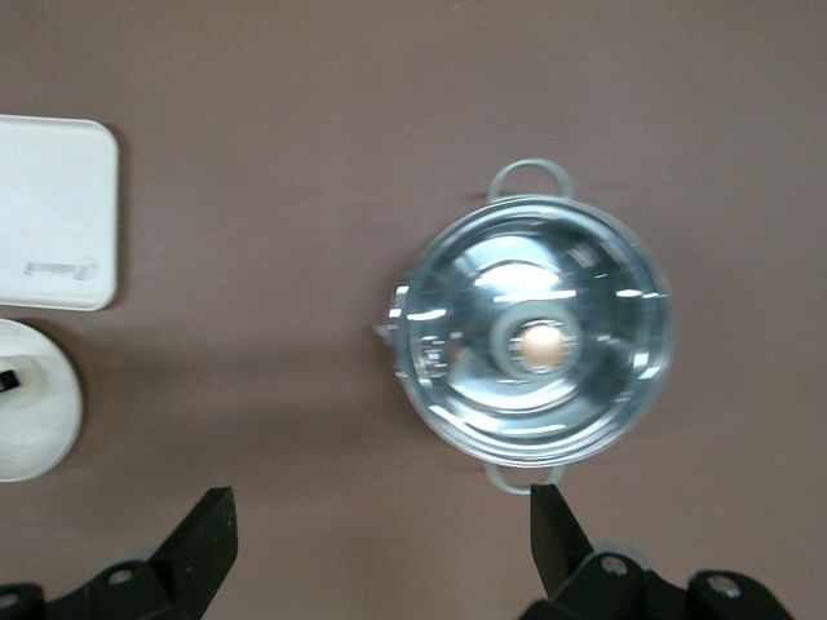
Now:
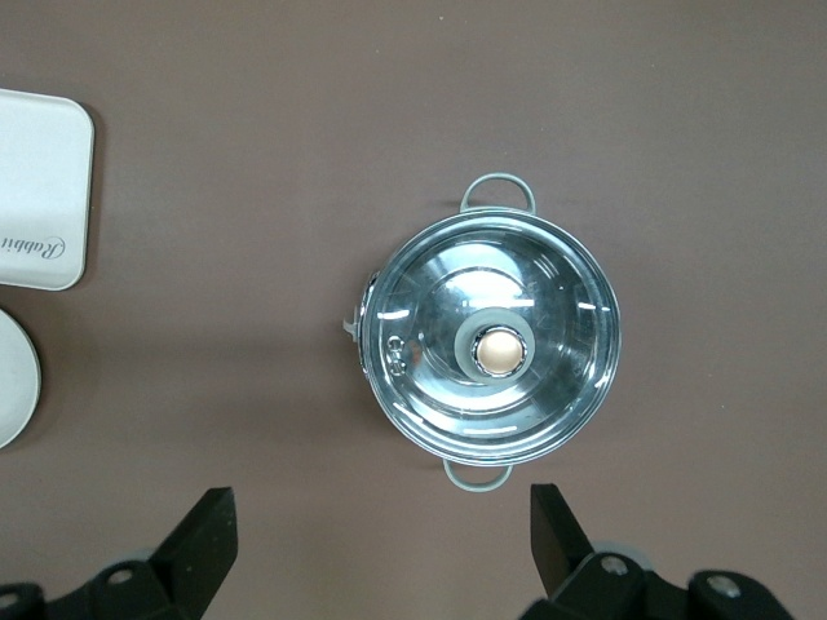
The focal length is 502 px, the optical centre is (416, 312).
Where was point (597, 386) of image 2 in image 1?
[645, 378]
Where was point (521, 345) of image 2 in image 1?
[562, 338]
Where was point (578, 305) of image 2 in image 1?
[618, 293]
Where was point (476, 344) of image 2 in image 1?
[513, 340]
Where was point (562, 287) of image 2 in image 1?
[601, 275]
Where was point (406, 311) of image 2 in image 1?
[439, 311]
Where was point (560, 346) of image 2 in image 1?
[603, 337]
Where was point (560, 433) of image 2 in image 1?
[608, 429]
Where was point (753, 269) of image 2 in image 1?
[811, 242]
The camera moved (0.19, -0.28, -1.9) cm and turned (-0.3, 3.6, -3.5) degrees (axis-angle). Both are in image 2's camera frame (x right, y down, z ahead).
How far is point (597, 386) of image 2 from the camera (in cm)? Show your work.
Match in image 1: (645, 378)
Lens distortion: small
Corrected for the turn = (645, 378) rotated by (0.3, -3.6, 3.5) degrees = (604, 386)
Shift in x = 604 - 597 = 7 px, too small to triangulate
Depth ≈ 49.4 cm
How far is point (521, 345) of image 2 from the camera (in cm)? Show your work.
Match in image 1: (562, 338)
Lens distortion: small
Corrected for the turn = (562, 338) rotated by (0.3, -3.6, 3.5) degrees = (527, 343)
Shift in x = 527 - 521 = 6 px, too small to triangulate
Depth ≈ 42.7 cm
